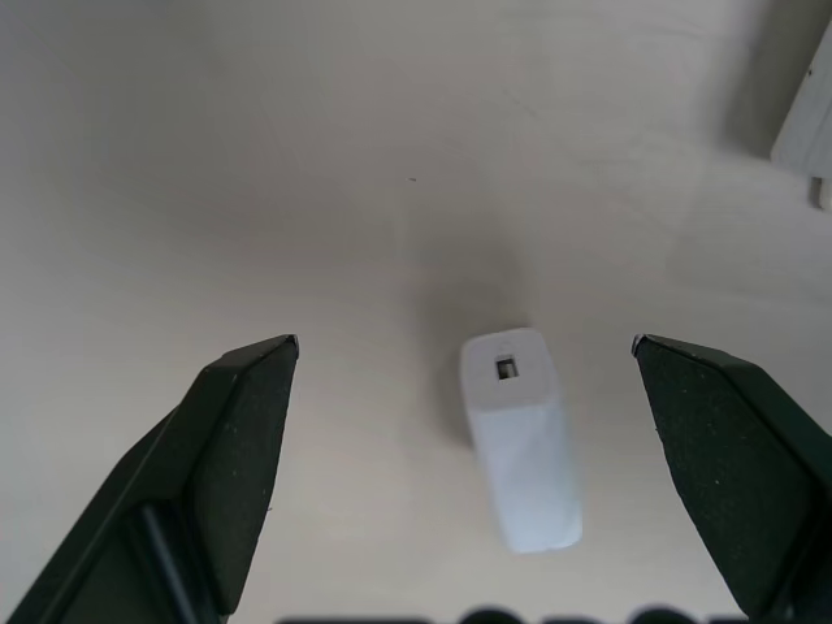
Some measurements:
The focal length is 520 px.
The real-world width of the white charger is close to 0.021 metres.
Physically, the white charger is about 0.058 metres in length.
The estimated depth of the white charger from the camera is 0.119 metres.
